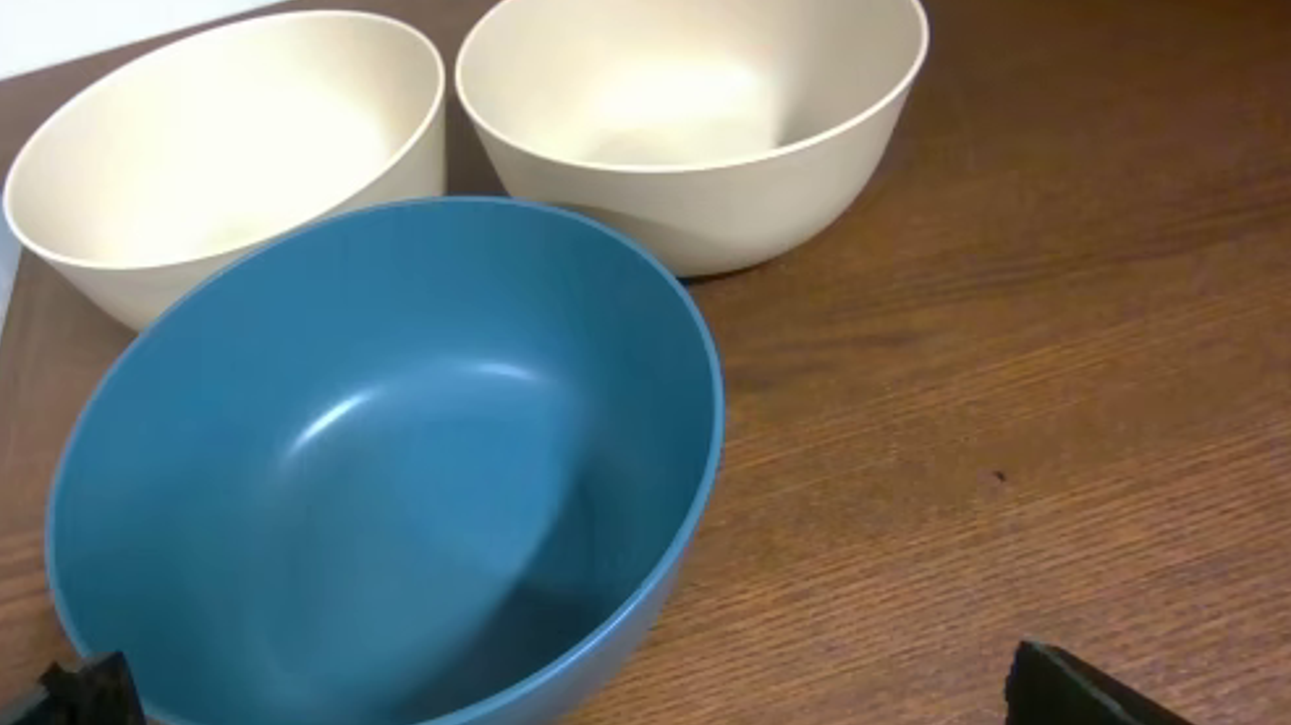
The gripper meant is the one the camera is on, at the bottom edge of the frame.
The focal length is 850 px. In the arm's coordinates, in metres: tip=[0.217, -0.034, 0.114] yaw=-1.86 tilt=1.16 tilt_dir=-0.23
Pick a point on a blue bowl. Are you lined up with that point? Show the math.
Blue bowl: pixel (388, 485)
Spot straight below the gripper: below the picture
Error right in the picture ≈ -0.072 m
Error up in the picture ≈ 0.122 m
Picture right, in the arm's axes = (cos(yaw), sin(yaw)) = (cos(-1.86), sin(-1.86)) = (-0.285, -0.958)
Picture up, in the arm's axes = (-sin(yaw), cos(yaw)) = (0.958, -0.285)
Move = error right · picture right + error up · picture up = -0.072 · (-0.285, -0.958) + 0.122 · (0.958, -0.285) = (0.137, 0.034) m
Target = tip + move = (0.217, -0.034) + (0.137, 0.034) = (0.354, 0.000) m
Distance to move = √(0.137² + 0.034²) = 0.141 m
Lined up (within 0.02 m)? 0.141 ≥ 0.02, so no
